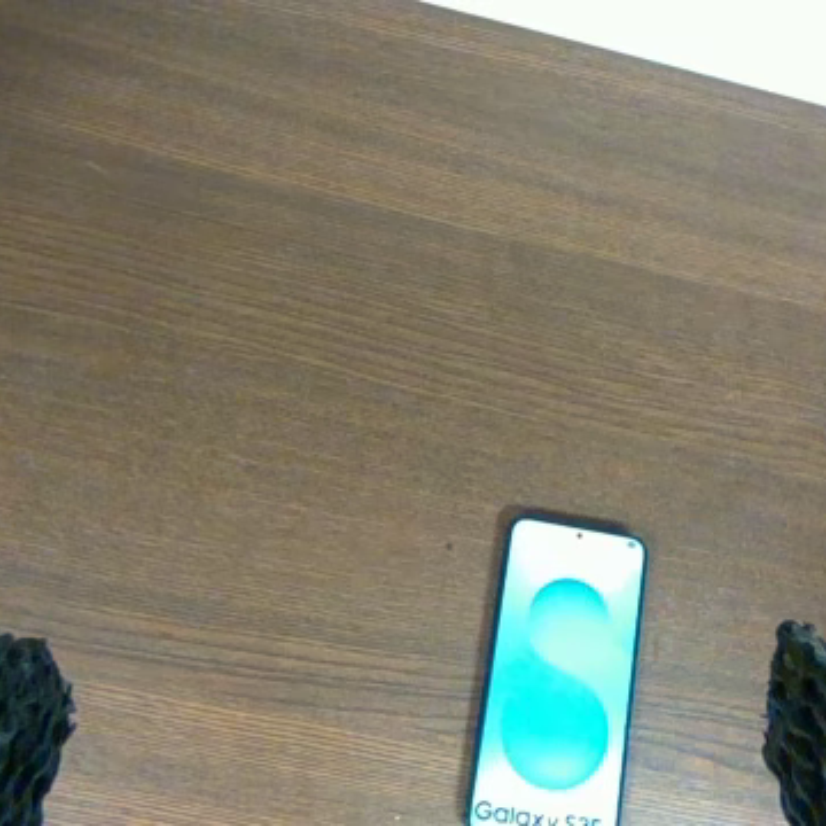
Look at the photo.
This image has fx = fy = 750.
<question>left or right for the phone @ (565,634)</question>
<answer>right</answer>
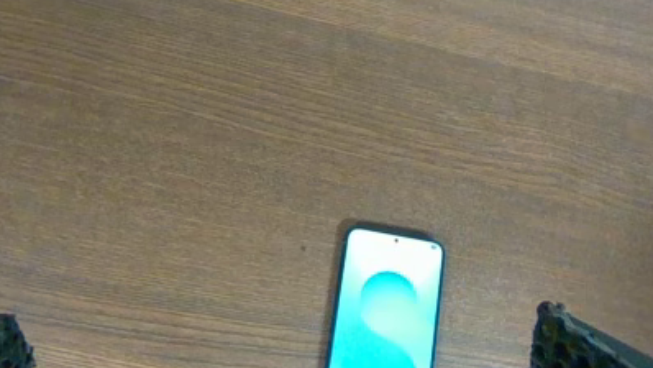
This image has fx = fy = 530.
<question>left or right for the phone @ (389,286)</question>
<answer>right</answer>
